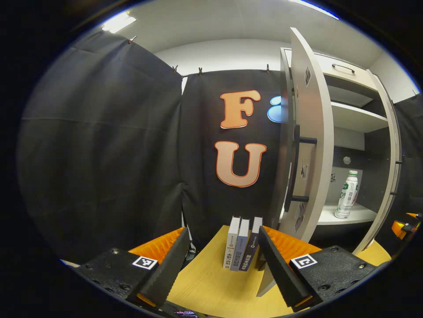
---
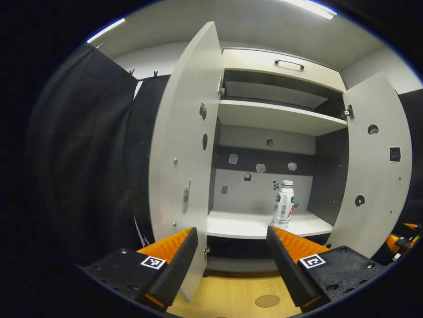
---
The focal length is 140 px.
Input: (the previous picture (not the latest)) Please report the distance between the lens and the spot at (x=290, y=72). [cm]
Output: 37.3 cm
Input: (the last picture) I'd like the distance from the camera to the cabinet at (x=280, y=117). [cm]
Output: 45.3 cm
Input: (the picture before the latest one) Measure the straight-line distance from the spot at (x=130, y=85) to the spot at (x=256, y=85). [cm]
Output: 86.3 cm
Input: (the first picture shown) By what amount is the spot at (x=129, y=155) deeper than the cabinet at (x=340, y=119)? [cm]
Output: 21.2 cm
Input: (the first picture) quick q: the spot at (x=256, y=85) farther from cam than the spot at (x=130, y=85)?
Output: yes
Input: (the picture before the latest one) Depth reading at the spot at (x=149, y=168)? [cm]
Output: 72.8 cm
